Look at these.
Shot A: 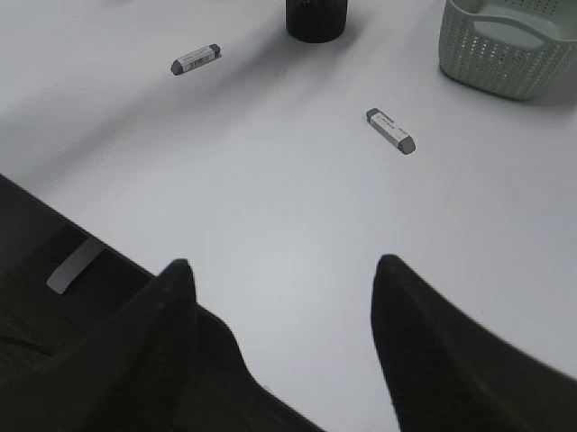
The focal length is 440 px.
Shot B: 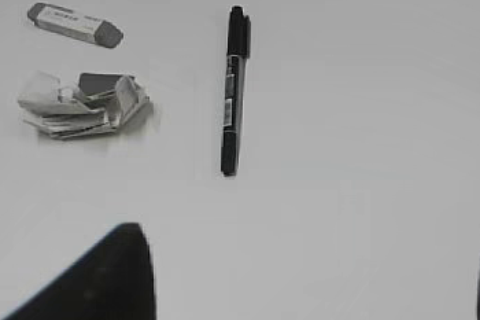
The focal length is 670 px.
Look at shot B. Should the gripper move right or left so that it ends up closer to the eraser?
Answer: left
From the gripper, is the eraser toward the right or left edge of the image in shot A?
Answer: right
